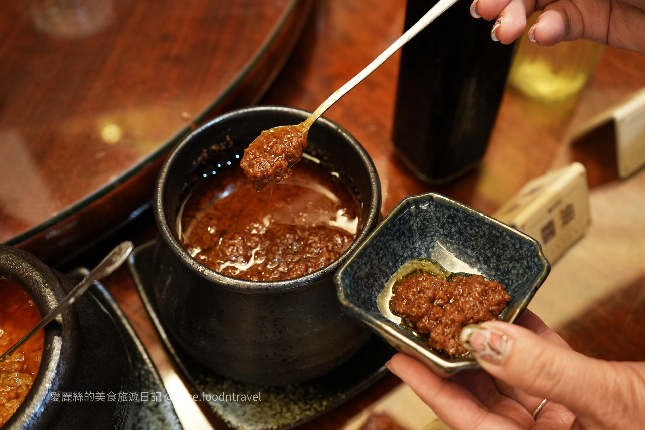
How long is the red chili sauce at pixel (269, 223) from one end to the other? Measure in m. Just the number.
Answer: 0.080
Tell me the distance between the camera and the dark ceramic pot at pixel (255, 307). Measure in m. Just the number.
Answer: 0.285
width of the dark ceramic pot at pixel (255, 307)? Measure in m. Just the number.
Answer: 0.114
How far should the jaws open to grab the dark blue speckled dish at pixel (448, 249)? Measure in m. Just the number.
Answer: 0.084
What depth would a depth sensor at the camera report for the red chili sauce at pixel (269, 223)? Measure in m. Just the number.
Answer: 0.334
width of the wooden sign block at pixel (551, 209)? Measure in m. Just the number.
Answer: 0.043
